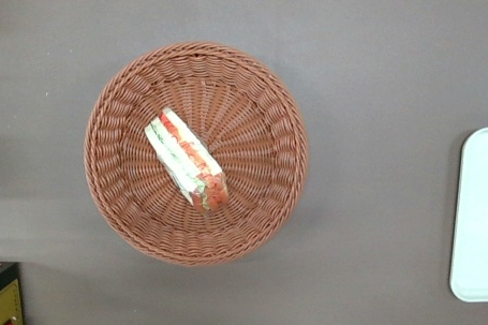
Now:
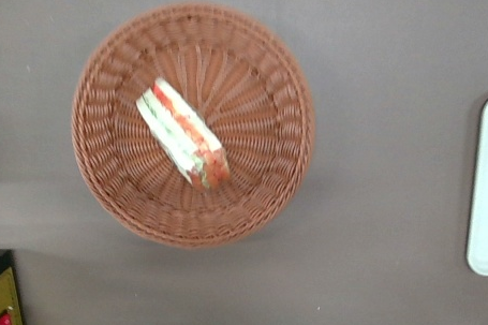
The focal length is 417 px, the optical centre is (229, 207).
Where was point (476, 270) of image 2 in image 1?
[459, 297]
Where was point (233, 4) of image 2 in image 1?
[236, 44]
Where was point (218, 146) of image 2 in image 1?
[218, 171]
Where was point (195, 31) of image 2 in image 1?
[201, 67]
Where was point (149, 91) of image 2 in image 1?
[157, 119]
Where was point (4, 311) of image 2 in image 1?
[9, 321]
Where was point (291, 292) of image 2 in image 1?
[283, 312]
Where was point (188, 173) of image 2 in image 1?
[190, 194]
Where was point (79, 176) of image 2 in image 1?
[87, 195]
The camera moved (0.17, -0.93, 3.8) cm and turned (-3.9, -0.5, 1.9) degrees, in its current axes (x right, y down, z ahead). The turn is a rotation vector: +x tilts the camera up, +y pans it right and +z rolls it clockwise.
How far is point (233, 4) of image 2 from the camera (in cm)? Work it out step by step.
In image 1: (236, 44)
Lens distortion: small
Corrected for the turn = (236, 44) rotated by (3.9, 0.5, -1.9) degrees = (234, 10)
Shift in y = 10 - 4 = 6 px, too small to triangulate
Depth by eye ~ 51.4 cm
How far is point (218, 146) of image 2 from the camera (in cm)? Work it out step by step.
In image 1: (218, 171)
Lens distortion: small
Corrected for the turn = (218, 171) rotated by (3.9, 0.5, -1.9) degrees = (220, 143)
Shift in y = 143 - 146 = -3 px, too small to triangulate
Depth by eye ~ 43.8 cm
